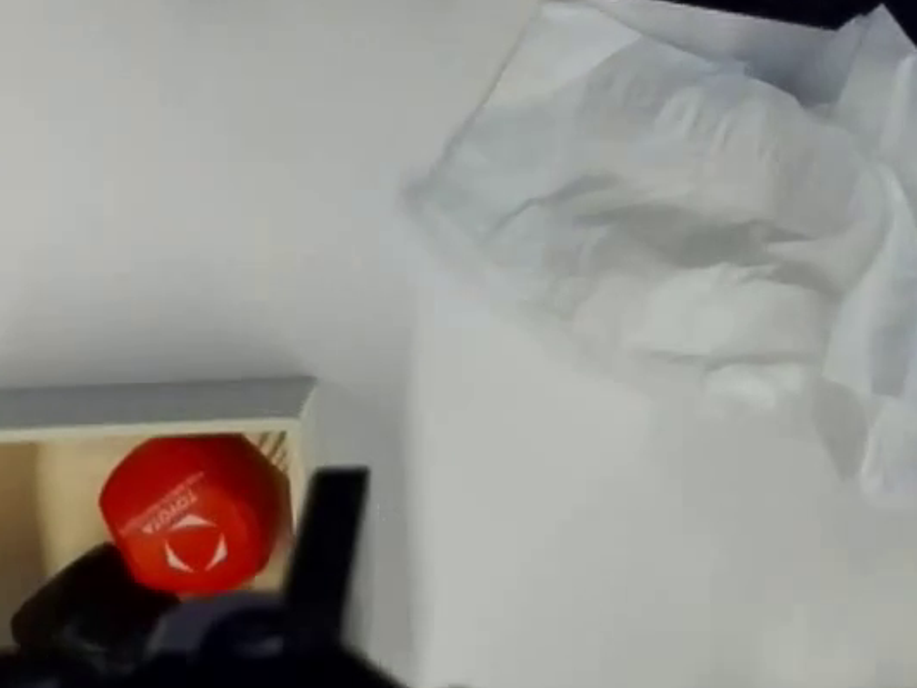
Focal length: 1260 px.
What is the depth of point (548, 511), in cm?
46.2
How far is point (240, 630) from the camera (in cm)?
11.5
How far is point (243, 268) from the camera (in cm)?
44.3
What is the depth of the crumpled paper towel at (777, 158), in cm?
42.8
